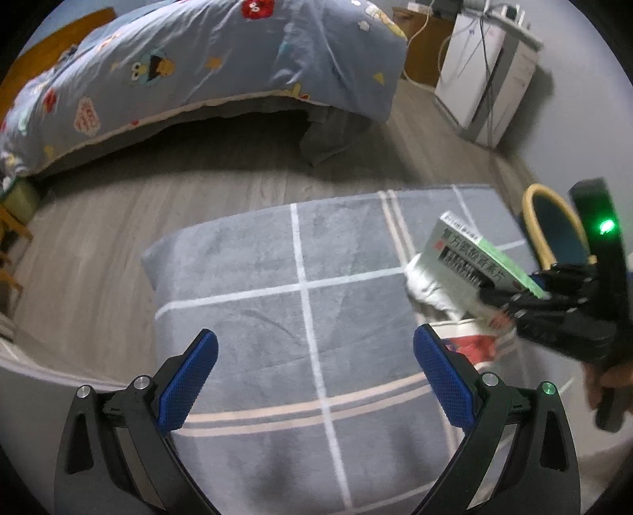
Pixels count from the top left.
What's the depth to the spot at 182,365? 7.7 centimeters
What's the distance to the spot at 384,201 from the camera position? 30.1 centimeters
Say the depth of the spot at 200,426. 17.2 centimeters
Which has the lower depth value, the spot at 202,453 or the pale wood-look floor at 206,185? the spot at 202,453
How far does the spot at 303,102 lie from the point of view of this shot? 52.8 centimeters
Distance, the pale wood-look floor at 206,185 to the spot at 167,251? 42.8 centimeters
